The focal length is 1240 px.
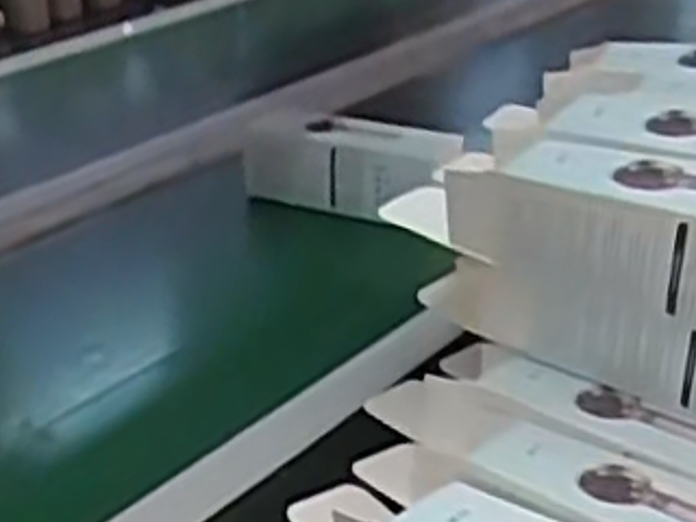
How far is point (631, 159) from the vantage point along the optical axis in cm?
56.7

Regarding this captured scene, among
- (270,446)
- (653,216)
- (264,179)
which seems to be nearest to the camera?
(653,216)

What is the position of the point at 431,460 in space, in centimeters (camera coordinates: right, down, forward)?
(3.7, 8.8, 55.1)

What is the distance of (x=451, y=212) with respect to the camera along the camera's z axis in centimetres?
57.9

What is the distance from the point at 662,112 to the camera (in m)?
0.642

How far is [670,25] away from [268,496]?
1713mm

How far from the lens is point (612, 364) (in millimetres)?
601

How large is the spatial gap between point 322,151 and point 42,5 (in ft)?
2.336

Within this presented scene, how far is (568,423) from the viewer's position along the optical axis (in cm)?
58.1

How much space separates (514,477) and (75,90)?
3.489 feet

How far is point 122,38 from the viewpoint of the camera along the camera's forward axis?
1.485 meters

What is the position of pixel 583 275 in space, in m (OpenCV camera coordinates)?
(0.106, 0.007, 0.573)

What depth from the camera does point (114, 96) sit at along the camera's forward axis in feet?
4.996

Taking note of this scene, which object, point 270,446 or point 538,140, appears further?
point 270,446

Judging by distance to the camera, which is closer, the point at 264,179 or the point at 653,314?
the point at 653,314

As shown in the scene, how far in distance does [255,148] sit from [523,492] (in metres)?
0.517

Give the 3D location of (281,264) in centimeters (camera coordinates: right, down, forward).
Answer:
(-5.3, 0.3, 99.8)

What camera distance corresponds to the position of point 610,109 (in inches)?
25.38

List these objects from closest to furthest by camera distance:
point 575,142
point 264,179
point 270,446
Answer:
point 575,142 < point 270,446 < point 264,179

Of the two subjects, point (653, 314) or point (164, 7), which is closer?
point (653, 314)

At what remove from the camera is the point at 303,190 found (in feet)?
3.158

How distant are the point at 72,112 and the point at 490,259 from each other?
99.3 cm

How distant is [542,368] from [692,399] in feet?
0.246
